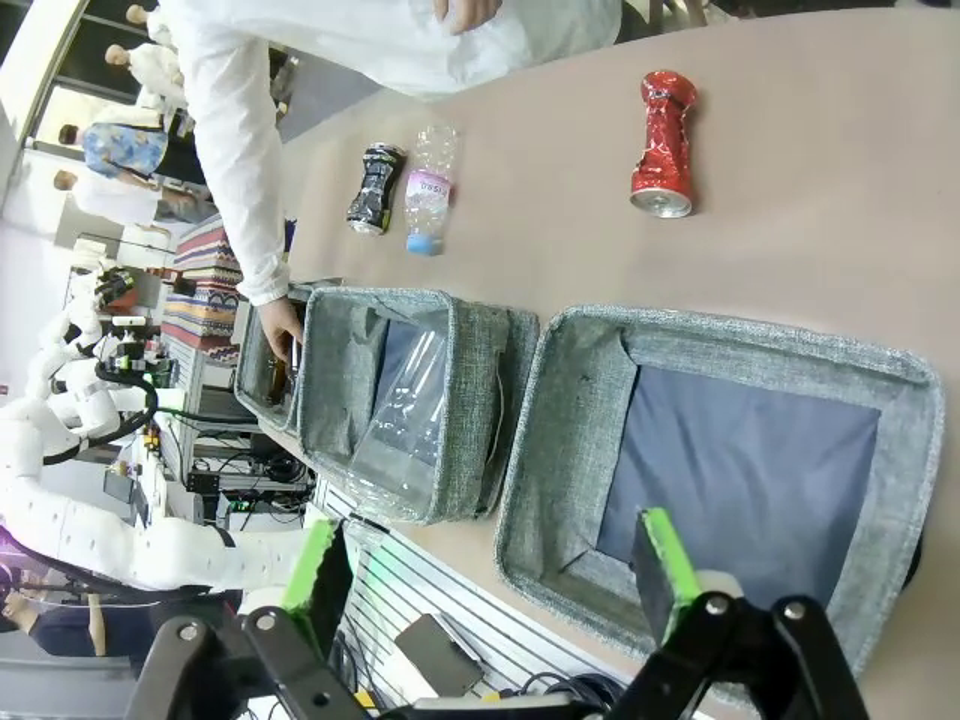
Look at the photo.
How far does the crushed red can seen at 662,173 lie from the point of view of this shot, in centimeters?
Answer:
39.7 centimeters
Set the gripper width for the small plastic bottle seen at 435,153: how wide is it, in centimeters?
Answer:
5.5 centimeters
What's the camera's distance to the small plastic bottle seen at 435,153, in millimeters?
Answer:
677 millimeters
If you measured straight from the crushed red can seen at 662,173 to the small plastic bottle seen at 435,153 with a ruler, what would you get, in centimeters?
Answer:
37.0 centimeters
